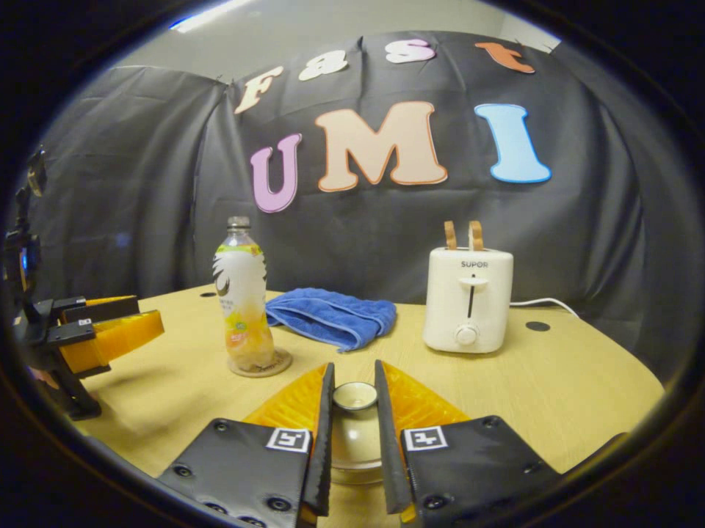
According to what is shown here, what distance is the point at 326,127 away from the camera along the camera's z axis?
68.2 cm

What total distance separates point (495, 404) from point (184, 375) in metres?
0.401

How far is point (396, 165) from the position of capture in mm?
622

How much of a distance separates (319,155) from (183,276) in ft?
2.842

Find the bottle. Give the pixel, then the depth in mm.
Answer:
(244,293), 247 mm

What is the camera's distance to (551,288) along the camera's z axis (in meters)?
0.476

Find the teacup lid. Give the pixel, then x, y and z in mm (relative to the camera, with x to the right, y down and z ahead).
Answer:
(355, 396), at (1, 84, 113)

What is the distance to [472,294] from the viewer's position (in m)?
0.306

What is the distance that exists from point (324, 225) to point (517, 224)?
1.913ft

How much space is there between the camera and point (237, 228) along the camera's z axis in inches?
10.05

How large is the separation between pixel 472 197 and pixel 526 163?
0.696ft

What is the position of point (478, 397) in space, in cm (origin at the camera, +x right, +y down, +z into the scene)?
(14.7, 17.8, 20.5)

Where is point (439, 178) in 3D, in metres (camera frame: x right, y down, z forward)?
(0.240, -0.270, 0.584)

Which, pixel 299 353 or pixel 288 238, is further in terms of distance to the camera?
pixel 288 238

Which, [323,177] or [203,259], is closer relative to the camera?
[323,177]

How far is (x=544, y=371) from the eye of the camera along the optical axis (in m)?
0.219

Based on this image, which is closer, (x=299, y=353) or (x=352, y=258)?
(x=299, y=353)

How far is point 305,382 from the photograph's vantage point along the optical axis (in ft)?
0.368

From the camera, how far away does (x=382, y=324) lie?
0.428 meters
